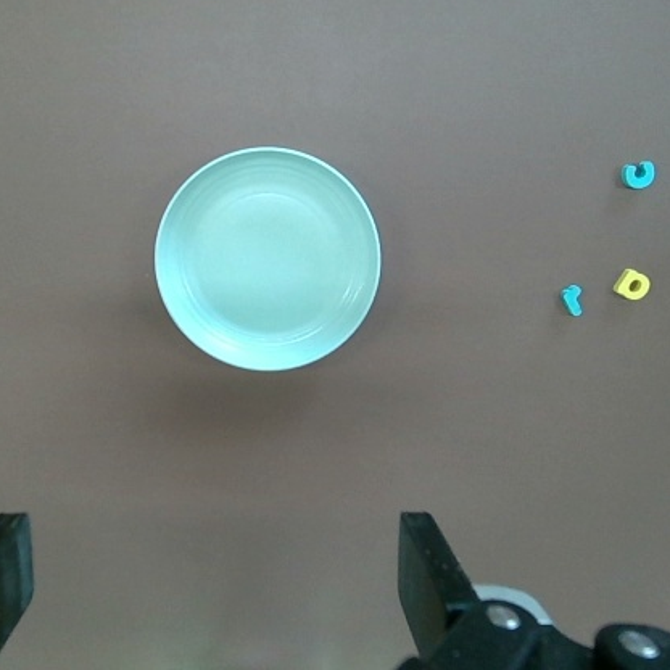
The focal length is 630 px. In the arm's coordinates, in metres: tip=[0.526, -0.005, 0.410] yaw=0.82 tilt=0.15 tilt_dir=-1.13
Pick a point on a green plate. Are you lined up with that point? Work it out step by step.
Green plate: pixel (268, 260)
Going straight down, the gripper lands at: (271, 254)
Offset right in the picture ≈ -0.002 m
Offset up in the picture ≈ -0.005 m
Picture right, in the arm's axes = (cos(yaw), sin(yaw)) = (cos(0.82), sin(0.82)) = (0.682, 0.731)
Picture up, in the arm's axes = (-sin(yaw), cos(yaw)) = (-0.731, 0.682)
Move = offset right × picture right + offset up × picture up = -0.002 × (0.682, 0.731) + (-0.005) × (-0.731, 0.682) = (0.002, -0.005) m
Target = tip + move = (0.526, -0.005) + (0.002, -0.005) = (0.528, -0.010) m
Distance to move = √(0.002² + (-0.005)²) = 0.005 m
Lined up (within 0.02 m)? 0.005 < 0.02, so yes
